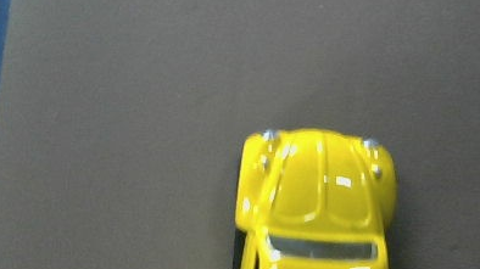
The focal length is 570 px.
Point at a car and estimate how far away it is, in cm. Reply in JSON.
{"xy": [316, 191], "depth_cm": 15.1}
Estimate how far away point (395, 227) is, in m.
0.19
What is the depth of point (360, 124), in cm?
19.6
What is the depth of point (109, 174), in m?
0.18
